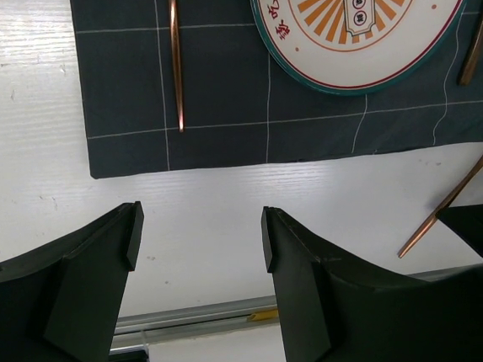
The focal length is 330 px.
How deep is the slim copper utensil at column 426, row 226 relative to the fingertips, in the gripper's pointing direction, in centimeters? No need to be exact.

14 centimeters

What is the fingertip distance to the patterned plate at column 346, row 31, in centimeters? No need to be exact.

25 centimeters

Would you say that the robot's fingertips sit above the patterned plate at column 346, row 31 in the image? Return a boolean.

false

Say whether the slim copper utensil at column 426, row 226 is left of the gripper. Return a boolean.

false

